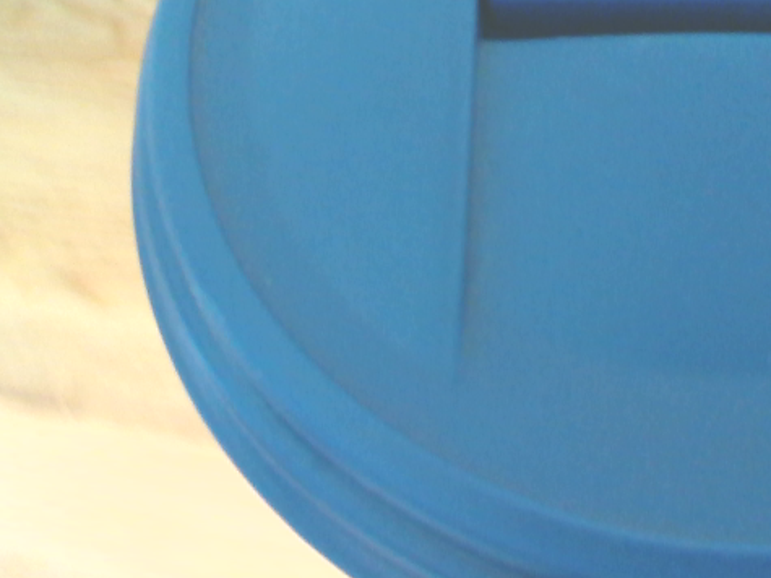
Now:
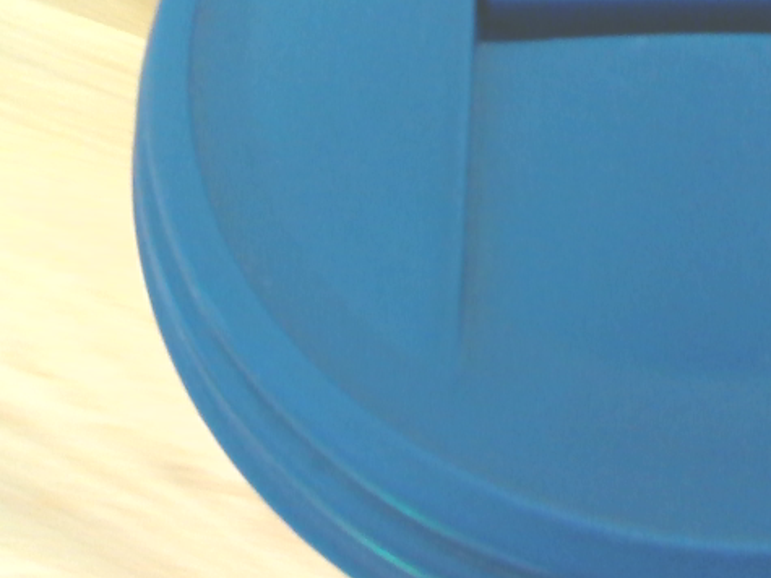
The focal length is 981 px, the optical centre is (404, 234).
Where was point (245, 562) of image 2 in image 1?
out of view
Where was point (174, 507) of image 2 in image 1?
out of view
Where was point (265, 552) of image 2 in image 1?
out of view
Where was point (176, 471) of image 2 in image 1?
out of view
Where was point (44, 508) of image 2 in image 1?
out of view
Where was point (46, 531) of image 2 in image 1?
out of view
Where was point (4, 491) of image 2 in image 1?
out of view
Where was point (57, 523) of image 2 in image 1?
out of view
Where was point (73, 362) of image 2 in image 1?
out of view
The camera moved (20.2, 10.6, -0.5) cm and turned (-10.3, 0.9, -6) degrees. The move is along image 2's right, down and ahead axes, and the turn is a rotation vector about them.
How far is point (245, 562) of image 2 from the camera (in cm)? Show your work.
Match in image 1: out of view, so can't triangulate
Estimated depth ≈ 37.0 cm
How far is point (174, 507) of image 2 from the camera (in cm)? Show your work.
Match in image 1: out of view, so can't triangulate
Estimated depth ≈ 37.6 cm
